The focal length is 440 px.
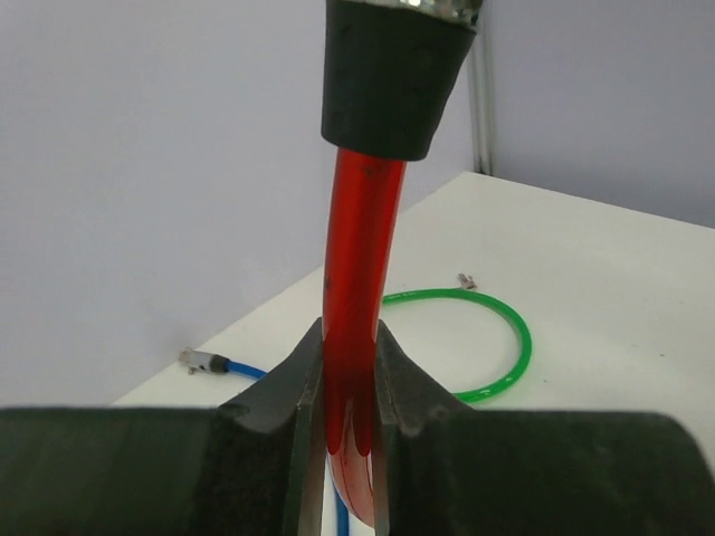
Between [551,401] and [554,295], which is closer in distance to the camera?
[551,401]

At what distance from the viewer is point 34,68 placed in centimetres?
41.5

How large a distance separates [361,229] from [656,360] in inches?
19.84

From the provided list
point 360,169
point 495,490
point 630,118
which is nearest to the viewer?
point 495,490

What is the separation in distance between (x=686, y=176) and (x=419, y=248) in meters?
0.41

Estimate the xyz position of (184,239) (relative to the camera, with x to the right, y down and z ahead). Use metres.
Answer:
(-0.232, -0.046, 0.573)

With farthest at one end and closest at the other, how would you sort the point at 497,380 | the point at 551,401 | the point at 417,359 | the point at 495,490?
the point at 417,359, the point at 497,380, the point at 551,401, the point at 495,490

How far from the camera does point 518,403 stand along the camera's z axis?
45.8cm

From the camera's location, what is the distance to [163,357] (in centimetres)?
61.6

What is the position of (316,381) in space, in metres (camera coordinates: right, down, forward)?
(-0.009, 0.023, 0.091)

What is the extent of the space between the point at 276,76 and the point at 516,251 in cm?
42.6

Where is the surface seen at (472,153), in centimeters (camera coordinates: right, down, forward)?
(23.1, -25.0, 89.5)

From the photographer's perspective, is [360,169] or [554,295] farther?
[554,295]

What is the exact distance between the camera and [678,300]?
0.52 meters

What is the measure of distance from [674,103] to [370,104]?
0.72 meters

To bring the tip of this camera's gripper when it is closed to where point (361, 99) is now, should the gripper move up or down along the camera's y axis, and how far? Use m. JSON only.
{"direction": "up", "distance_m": 0.047}

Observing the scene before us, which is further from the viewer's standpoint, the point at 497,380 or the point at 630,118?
the point at 630,118

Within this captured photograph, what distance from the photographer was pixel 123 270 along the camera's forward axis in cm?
53.6

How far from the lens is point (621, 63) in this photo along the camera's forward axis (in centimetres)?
62.7

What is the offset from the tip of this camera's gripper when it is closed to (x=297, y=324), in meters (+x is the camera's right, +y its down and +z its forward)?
(-0.088, 0.055, 0.488)

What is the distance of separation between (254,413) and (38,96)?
504mm

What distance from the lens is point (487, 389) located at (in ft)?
1.52

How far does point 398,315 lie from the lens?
0.61m

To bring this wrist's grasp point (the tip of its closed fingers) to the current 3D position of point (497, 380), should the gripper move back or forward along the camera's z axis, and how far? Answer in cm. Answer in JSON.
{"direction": "forward", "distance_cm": 33.7}

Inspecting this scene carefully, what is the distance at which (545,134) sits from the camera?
0.78m

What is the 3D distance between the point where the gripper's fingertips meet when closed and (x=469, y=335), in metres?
0.43

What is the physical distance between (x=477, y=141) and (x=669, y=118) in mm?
336
